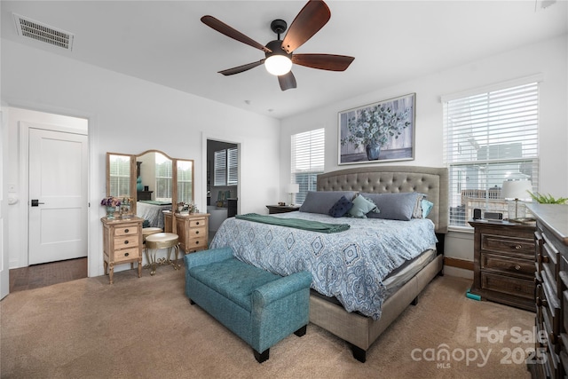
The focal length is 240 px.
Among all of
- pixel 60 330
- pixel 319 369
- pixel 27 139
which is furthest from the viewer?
pixel 27 139

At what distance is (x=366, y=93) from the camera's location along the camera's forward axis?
13.8ft

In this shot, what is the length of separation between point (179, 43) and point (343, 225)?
2733mm

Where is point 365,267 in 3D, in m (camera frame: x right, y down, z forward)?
(0.57, 0.55, 1.73)

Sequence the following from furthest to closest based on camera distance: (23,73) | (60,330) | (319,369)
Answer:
1. (23,73)
2. (60,330)
3. (319,369)

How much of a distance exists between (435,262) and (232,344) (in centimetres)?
261

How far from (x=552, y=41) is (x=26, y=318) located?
604 centimetres

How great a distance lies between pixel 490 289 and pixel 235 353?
105 inches

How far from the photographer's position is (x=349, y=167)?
4.50m

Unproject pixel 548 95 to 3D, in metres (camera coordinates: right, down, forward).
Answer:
(2.96, -1.05, 2.73)

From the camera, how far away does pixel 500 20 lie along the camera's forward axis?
2.41 m

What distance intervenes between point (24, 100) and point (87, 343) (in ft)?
9.39

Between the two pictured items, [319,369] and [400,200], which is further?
[400,200]

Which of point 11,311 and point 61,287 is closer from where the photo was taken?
point 11,311

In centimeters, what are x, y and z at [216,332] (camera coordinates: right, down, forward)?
(-56, 120, 205)

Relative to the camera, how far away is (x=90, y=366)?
65.4 inches

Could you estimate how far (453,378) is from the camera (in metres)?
1.57

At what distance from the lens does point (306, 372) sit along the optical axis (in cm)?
161

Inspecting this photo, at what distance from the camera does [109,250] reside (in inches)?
122

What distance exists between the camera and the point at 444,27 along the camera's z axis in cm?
249

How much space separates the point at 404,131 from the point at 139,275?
4340 mm

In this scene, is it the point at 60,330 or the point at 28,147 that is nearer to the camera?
the point at 60,330

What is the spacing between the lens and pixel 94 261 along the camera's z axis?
10.9 ft
